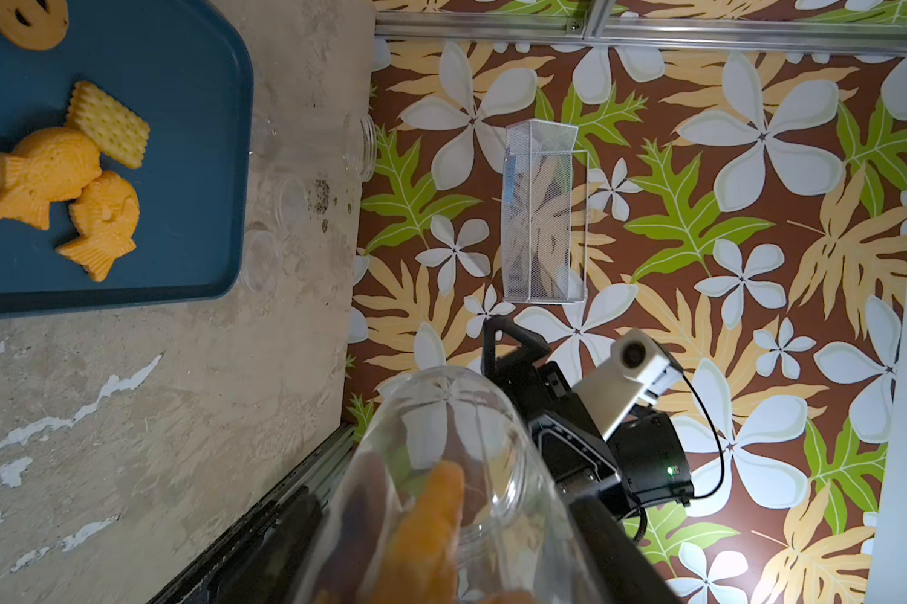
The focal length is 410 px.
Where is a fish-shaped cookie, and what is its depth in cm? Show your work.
Pixel: (45, 173)
Endpoints: (30, 224), (55, 127)
Apparent span = sqrt((55 - 30)^2 + (224 - 127)^2) = 100 px
True span: about 5.1 cm
Distance from the camera = focal length * true span / apparent span = 410 * 5.1 / 100 = 20.9 cm
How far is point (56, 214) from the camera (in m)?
0.237
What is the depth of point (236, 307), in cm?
41.4
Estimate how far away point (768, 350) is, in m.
0.700
